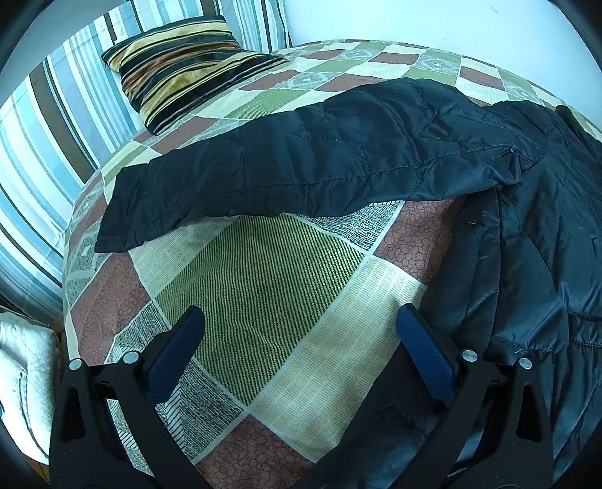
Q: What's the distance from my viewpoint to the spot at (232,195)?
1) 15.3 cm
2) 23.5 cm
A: 1) 15.3 cm
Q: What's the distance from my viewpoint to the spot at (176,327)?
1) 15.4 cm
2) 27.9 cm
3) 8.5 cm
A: 3) 8.5 cm
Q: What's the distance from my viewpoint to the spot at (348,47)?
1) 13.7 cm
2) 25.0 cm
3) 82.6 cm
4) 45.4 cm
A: 4) 45.4 cm
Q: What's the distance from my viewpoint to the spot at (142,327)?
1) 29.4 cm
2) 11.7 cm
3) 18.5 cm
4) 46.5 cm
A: 2) 11.7 cm
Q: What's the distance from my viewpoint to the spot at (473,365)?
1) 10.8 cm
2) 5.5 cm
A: 2) 5.5 cm
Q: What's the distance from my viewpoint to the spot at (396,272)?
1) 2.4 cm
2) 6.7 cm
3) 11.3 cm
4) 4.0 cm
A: 3) 11.3 cm
